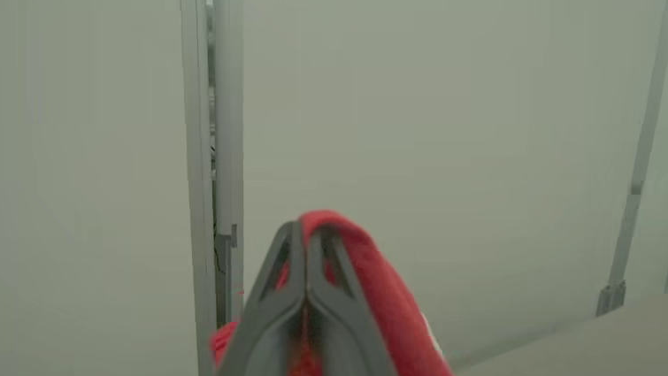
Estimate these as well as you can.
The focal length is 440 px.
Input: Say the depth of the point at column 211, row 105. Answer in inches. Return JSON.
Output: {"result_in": 21.2}
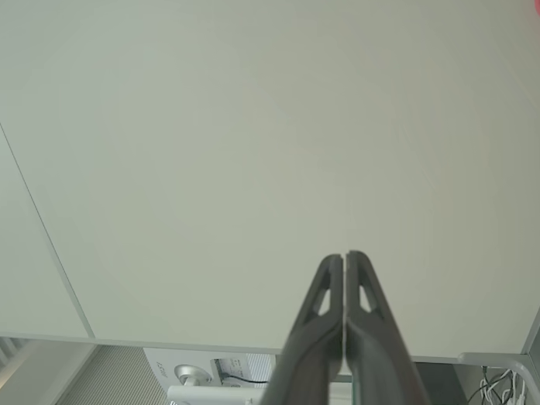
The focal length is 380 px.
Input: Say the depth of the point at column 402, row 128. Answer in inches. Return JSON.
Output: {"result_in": 26.9}
